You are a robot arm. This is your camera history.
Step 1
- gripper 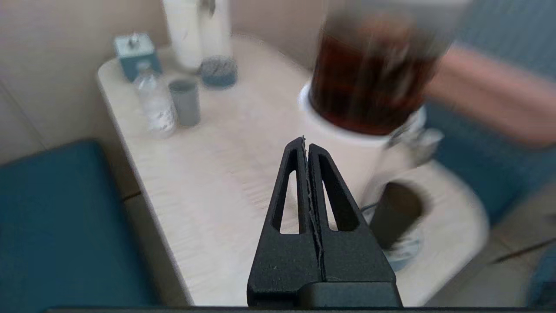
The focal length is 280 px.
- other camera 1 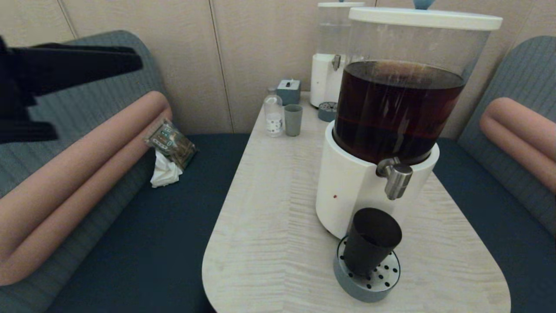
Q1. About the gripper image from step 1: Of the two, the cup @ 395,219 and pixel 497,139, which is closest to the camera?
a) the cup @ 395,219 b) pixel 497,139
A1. a

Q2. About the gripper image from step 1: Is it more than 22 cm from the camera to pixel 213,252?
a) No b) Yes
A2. b

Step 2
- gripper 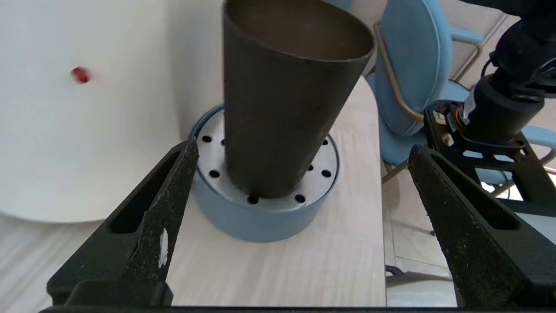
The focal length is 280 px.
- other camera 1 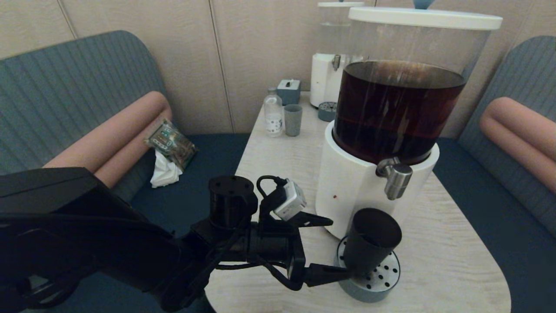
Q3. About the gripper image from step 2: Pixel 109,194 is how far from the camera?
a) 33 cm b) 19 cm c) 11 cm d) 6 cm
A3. b

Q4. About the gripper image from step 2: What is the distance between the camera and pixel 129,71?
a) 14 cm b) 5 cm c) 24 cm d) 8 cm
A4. a

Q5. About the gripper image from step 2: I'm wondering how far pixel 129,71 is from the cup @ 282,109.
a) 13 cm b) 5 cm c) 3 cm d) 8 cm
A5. d

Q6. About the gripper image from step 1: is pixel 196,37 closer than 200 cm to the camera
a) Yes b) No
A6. a

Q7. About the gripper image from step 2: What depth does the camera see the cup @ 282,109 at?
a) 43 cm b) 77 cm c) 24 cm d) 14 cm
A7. d

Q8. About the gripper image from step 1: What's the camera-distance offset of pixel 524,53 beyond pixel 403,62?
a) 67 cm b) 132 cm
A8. a

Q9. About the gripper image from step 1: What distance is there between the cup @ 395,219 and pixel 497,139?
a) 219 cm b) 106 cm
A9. b

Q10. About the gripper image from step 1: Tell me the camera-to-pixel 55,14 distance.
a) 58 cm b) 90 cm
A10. b

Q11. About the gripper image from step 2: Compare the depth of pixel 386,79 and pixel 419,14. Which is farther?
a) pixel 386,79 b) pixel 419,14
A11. a

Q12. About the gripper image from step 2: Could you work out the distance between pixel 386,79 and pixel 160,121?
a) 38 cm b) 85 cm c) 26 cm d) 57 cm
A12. b

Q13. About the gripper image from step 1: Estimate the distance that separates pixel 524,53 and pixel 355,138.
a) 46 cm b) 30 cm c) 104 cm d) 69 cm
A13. c

